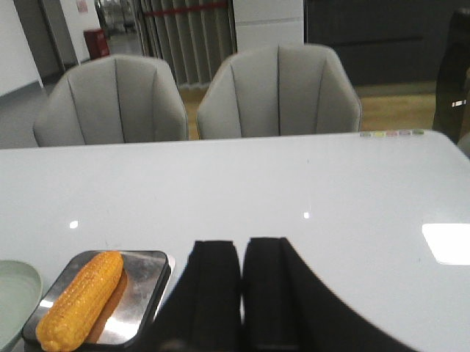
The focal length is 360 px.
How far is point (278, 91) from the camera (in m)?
1.165
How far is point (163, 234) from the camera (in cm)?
59.2
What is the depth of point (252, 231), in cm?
57.5
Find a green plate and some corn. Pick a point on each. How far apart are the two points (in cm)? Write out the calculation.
Green plate: at (20, 280), depth ≈ 51.5 cm
Corn: at (66, 325), depth ≈ 36.1 cm
Difference across the image ≈ 13.5 cm
Depth difference = 51.5 − 36.1 = 15.4 cm
Total distance = √(difference across the image² + depth difference²) = √(13.5² + 15.4²) = 20.5 cm
